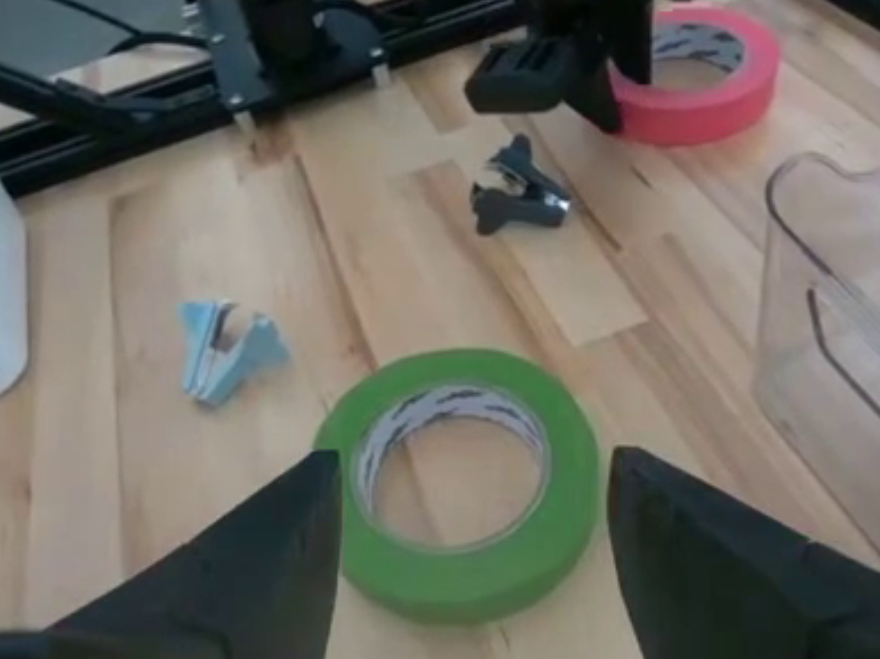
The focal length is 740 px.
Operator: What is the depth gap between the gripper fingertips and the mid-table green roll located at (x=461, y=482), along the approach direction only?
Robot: Approx. 0.191 m.
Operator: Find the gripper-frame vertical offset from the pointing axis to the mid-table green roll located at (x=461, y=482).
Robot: Down 0.113 m.
